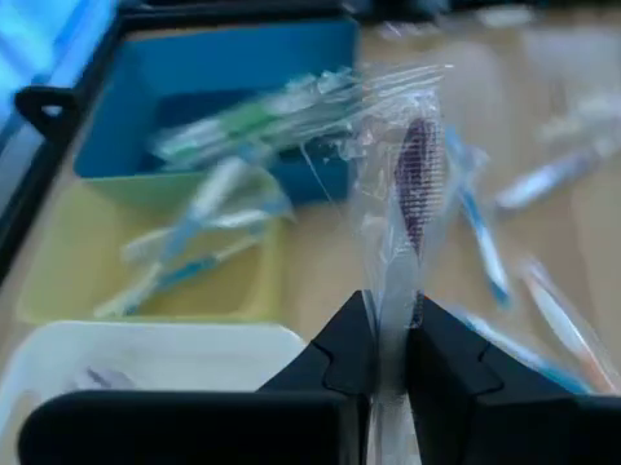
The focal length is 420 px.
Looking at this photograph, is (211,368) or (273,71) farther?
(273,71)

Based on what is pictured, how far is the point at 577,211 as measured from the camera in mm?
345

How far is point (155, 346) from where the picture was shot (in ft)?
1.01

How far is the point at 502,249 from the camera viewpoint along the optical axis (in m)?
0.34

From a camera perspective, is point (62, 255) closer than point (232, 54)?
Yes

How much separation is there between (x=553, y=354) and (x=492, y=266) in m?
0.08

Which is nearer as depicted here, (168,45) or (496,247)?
(496,247)

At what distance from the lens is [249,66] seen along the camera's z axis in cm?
47.6

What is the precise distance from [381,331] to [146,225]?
0.37m

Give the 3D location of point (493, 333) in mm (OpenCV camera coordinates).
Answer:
(138, 76, 303)

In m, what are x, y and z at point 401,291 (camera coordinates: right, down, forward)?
(0.018, 0.012, 0.083)

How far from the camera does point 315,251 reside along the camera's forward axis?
0.37 metres

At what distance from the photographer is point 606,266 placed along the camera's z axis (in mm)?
316

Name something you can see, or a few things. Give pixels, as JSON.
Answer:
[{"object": "wrapped toothbrush", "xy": [410, 181]}]

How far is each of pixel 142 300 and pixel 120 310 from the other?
19mm

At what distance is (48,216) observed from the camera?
44.8cm

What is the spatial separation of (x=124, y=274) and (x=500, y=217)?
1.113 feet

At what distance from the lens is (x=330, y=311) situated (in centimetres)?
34.2
